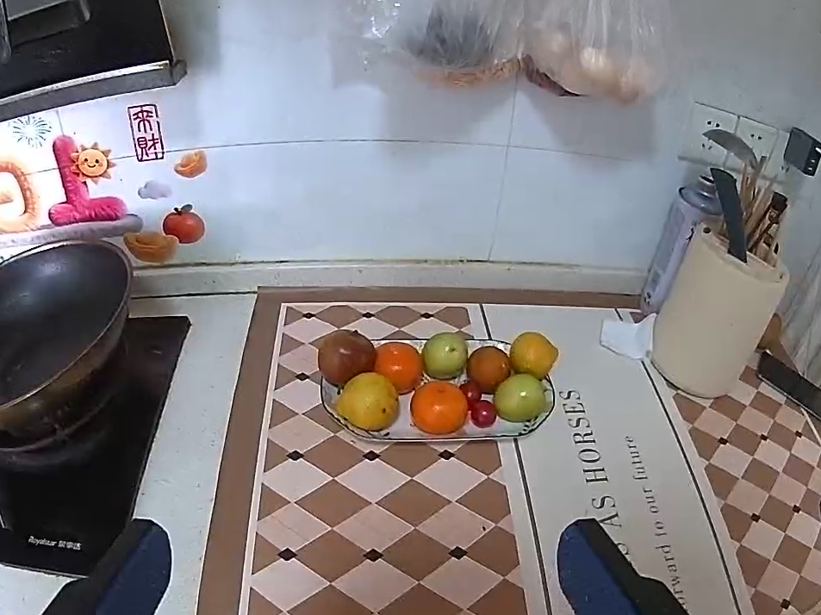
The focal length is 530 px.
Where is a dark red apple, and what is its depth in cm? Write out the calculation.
Position in the image: (347, 355)
Endpoints: (318, 369), (371, 341)
Size in the image = sqrt((371 - 318)^2 + (369 - 341)^2) = 60 px
Physical size: about 6.7 cm
Distance = focal length * physical size / size in the image = 530 * 6.7 / 60 = 59.2 cm
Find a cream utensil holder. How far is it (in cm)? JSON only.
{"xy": [716, 329], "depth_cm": 56.3}
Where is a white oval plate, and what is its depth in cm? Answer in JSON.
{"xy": [524, 425], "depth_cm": 58.3}
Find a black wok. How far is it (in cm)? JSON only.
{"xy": [27, 333], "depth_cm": 61.3}
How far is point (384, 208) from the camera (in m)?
0.70
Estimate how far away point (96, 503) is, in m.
0.52
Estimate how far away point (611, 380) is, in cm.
65.7
